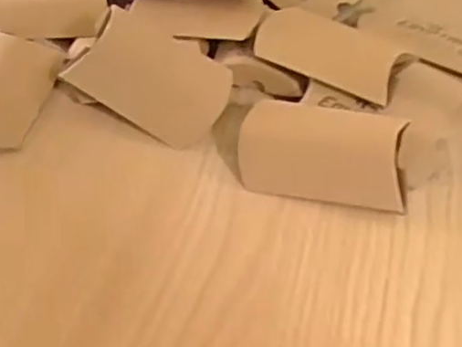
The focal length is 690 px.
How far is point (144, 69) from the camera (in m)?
0.39
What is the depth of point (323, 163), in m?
0.36
